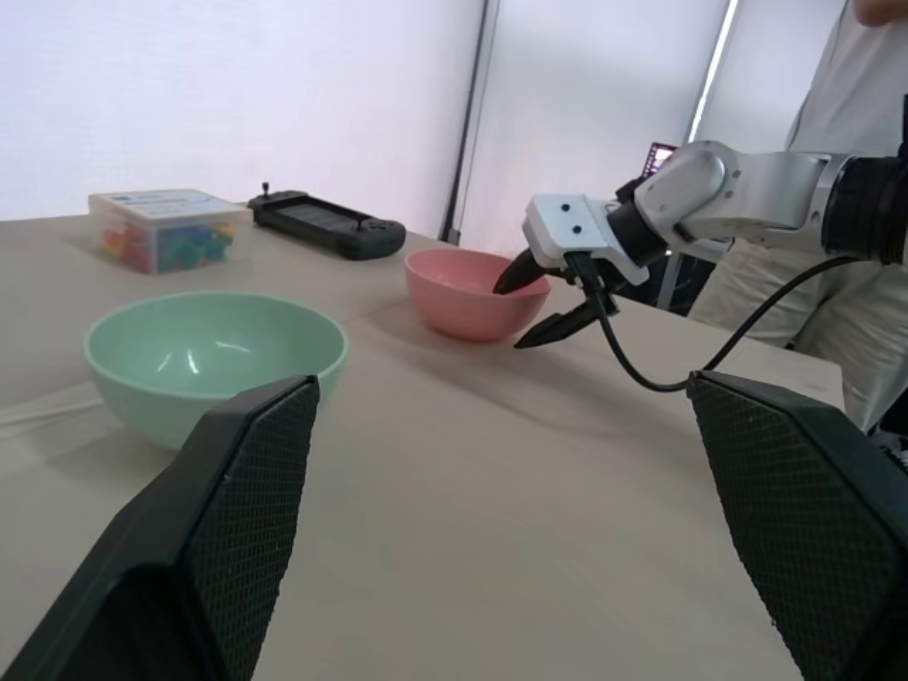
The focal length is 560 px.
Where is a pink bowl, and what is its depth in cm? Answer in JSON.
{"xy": [456, 315], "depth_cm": 47.1}
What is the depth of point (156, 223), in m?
0.518
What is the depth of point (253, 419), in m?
0.076
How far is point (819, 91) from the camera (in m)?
0.938
